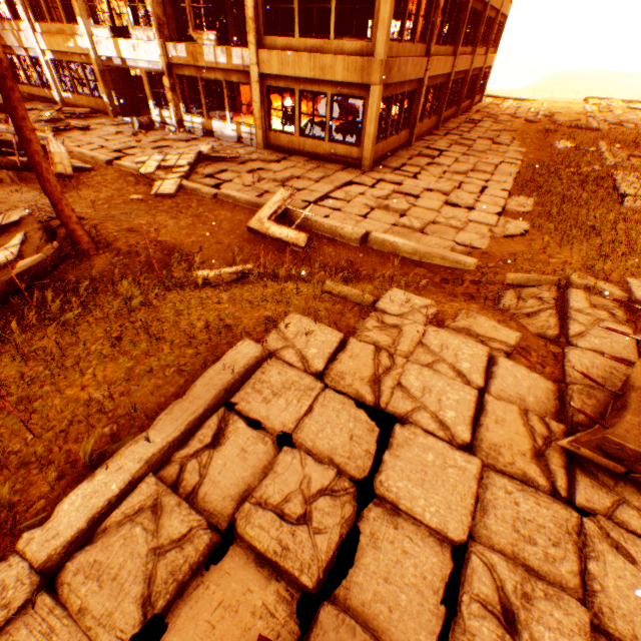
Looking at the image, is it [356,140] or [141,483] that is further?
[356,140]

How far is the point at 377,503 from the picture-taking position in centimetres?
273

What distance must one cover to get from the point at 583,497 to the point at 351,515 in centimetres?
209

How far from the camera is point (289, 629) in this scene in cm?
212

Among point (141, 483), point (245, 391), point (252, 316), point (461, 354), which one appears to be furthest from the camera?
point (252, 316)

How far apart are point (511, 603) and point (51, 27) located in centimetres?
2686

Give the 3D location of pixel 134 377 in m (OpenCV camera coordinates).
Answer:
(-2.17, 0.66, 3.75)

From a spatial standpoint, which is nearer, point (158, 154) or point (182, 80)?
point (158, 154)

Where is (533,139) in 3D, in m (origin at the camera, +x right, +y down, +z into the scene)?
(11.60, -9.85, 17.47)

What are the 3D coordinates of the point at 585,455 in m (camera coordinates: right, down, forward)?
(2.47, 1.26, 2.99)

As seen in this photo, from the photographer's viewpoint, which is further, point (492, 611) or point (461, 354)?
point (461, 354)

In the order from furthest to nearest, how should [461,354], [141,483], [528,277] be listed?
[528,277]
[461,354]
[141,483]

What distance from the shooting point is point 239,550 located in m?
2.44

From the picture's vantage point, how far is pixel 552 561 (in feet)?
8.11

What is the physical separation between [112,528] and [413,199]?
34.8 ft

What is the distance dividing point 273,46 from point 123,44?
8.40 meters

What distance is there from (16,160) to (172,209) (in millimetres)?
5286

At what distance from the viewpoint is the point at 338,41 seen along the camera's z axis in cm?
1049

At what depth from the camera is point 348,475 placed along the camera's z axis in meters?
2.91

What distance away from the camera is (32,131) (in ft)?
17.3

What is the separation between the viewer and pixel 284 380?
3.63m

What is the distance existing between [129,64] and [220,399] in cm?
1936

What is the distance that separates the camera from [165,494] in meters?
2.60
